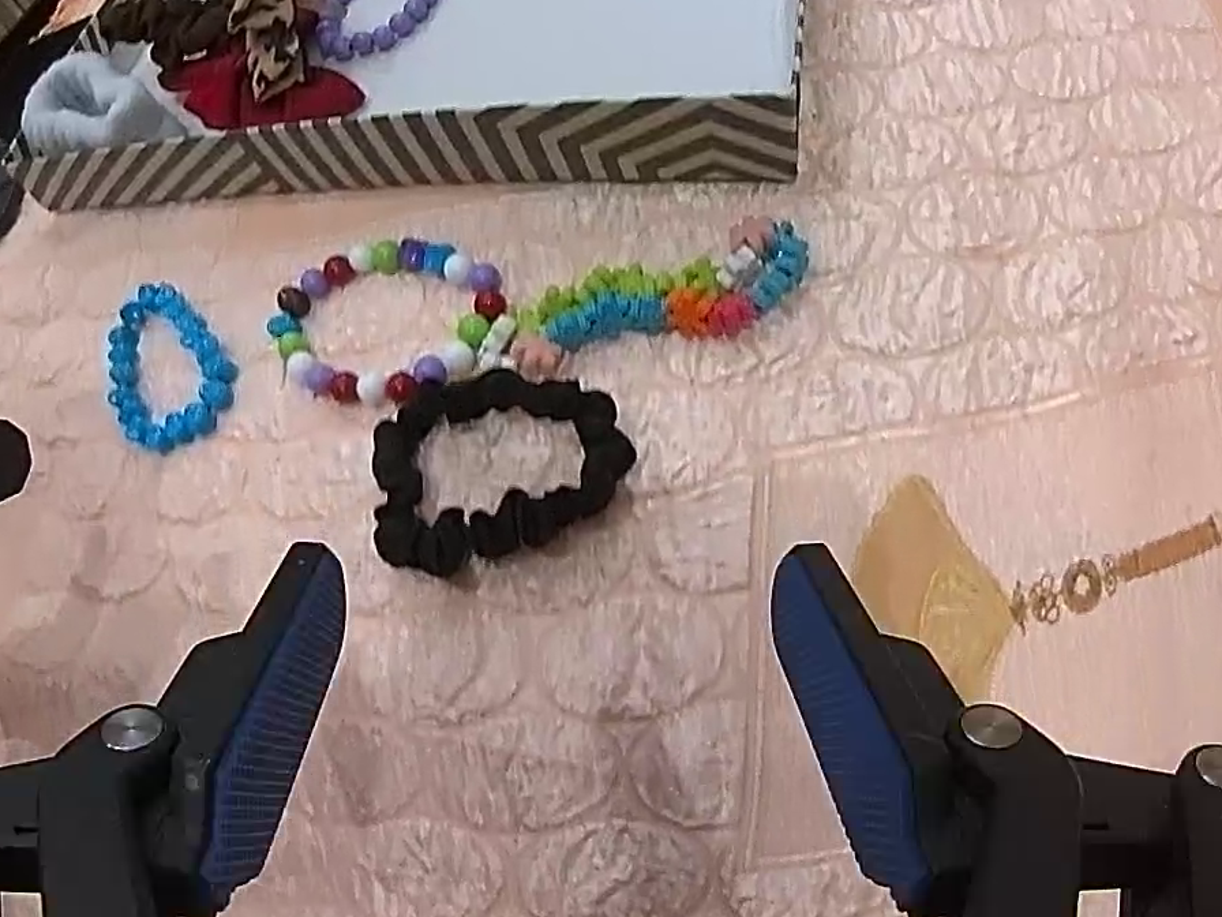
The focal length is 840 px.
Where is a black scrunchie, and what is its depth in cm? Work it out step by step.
Location: (525, 520)
Endpoints: (386, 495), (617, 424)
Size in the image = sqrt((617 - 386)^2 + (495 - 424)^2) = 242 px
Actual size: about 6.3 cm
Distance from the camera = focal length * actual size / size in the image = 840 * 6.3 / 242 = 21.9 cm
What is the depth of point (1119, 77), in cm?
22.8
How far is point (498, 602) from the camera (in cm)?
20.1
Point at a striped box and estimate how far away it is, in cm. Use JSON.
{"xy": [632, 138], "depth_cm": 23.1}
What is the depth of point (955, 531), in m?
0.179
